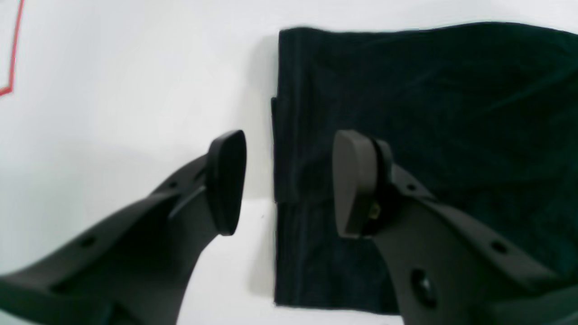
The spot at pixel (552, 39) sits 8.2 inches from the camera.
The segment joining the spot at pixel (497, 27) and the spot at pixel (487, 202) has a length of 6.1 inches.
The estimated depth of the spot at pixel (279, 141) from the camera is 8.4 inches.
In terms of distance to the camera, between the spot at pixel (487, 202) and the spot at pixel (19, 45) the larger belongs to the spot at pixel (19, 45).
